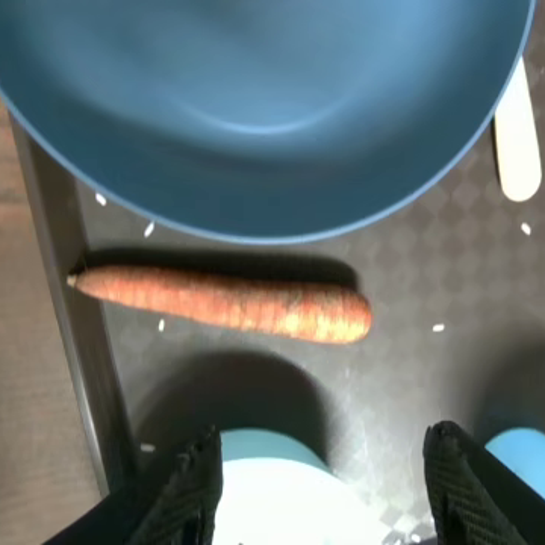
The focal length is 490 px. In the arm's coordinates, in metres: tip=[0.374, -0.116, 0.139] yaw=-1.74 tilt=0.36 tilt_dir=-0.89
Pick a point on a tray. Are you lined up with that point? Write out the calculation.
Tray: pixel (506, 285)
Spot straight below the gripper: (250, 299)
Error right in the image ~ 0.139 m
Error up in the image ~ -0.004 m
Image right, in the arm's axes = (cos(yaw), sin(yaw)) = (cos(-1.74), sin(-1.74)) = (-0.168, -0.986)
Image up, in the arm's axes = (-sin(yaw), cos(yaw)) = (0.986, -0.168)
Move = error right * image right + error up * image up = 0.139 * (-0.168, -0.986) + (-0.004) * (0.986, -0.168) = (-0.027, -0.136) m
Target = tip + move = (0.374, -0.116) + (-0.027, -0.136) = (0.347, -0.252) m
Distance to move = sqrt((-0.027)**2 + (-0.136)**2) = 0.139 m
Lined up (within 0.02 m)? 0.139 >= 0.02, so no
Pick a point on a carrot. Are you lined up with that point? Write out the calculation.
Carrot: pixel (318, 312)
Spot straight below the gripper: (250, 299)
Error right in the image ~ 0.029 m
Error up in the image ~ -0.006 m
Image right, in the arm's axes = (cos(yaw), sin(yaw)) = (cos(-1.74), sin(-1.74)) = (-0.168, -0.986)
Image up, in the arm's axes = (-sin(yaw), cos(yaw)) = (0.986, -0.168)
Move = error right * image right + error up * image up = 0.029 * (-0.168, -0.986) + (-0.006) * (0.986, -0.168) = (-0.011, -0.028) m
Target = tip + move = (0.374, -0.116) + (-0.011, -0.028) = (0.363, -0.144) m
Distance to move = sqrt((-0.011)**2 + (-0.028)**2) = 0.030 m
Lined up (within 0.02 m)? 0.030 >= 0.02, so no
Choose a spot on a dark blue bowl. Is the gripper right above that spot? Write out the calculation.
Dark blue bowl: pixel (264, 118)
Spot straight below the gripper: (250, 299)
Error right in the image ~ 0.009 m
Error up in the image ~ 0.077 m
Image right, in the arm's axes = (cos(yaw), sin(yaw)) = (cos(-1.74), sin(-1.74)) = (-0.168, -0.986)
Image up, in the arm's axes = (-sin(yaw), cos(yaw)) = (0.986, -0.168)
Move = error right * image right + error up * image up = 0.009 * (-0.168, -0.986) + 0.077 * (0.986, -0.168) = (0.074, -0.022) m
Target = tip + move = (0.374, -0.116) + (0.074, -0.022) = (0.448, -0.138) m
Distance to move = sqrt(0.074**2 + (-0.022)**2) = 0.077 m
Lined up (within 0.02 m)? 0.077 >= 0.02, so no
